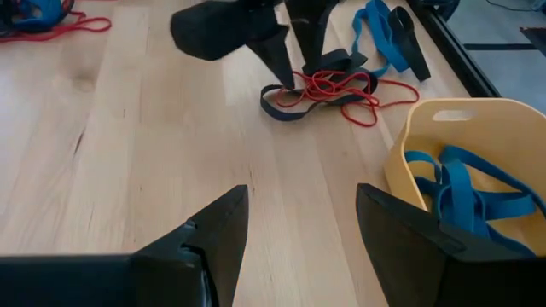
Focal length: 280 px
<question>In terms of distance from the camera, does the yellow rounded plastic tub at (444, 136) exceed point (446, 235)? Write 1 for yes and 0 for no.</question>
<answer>1</answer>
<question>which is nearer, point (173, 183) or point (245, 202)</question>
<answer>Point (245, 202).</answer>
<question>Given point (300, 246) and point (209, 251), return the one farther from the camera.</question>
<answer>Point (300, 246).</answer>
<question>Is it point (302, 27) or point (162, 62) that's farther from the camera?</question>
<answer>Point (162, 62).</answer>
